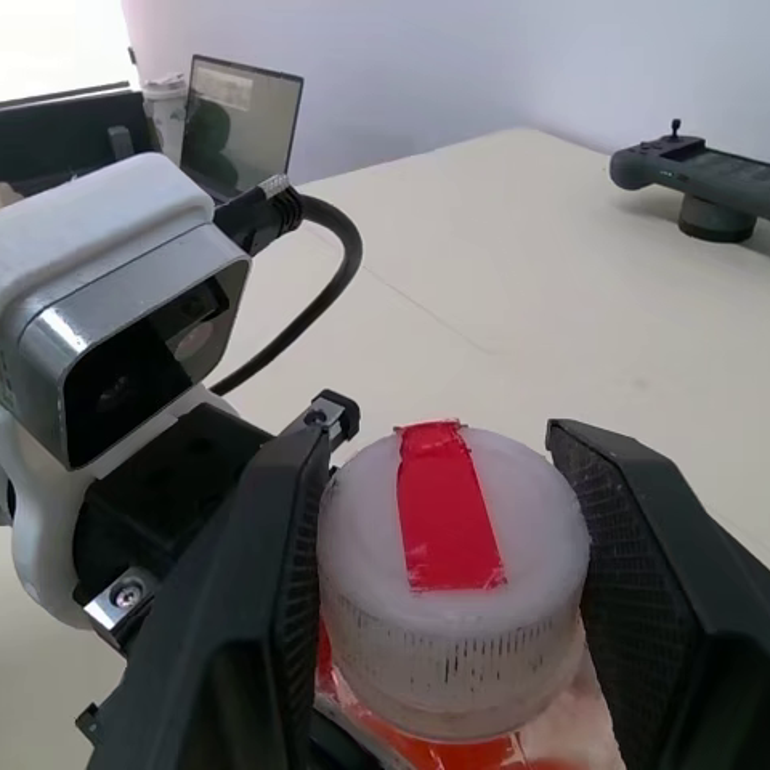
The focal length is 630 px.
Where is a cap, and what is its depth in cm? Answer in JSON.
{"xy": [451, 587], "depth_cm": 7.5}
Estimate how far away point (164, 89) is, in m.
1.162
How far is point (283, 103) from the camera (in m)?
0.983
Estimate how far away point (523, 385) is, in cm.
41.4
